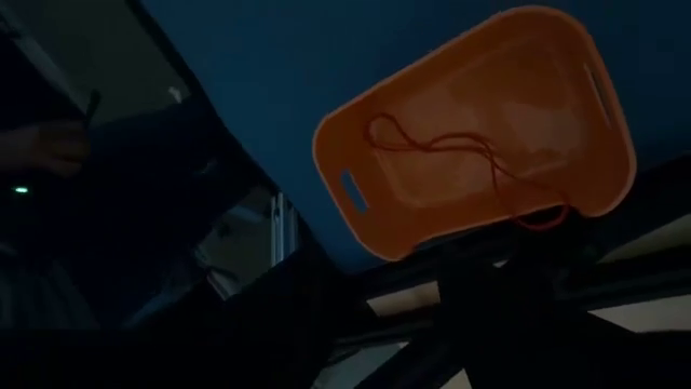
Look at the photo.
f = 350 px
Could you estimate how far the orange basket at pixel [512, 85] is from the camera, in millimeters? roughly 201 mm
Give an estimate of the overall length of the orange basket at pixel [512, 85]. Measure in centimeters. roughly 15.2 cm
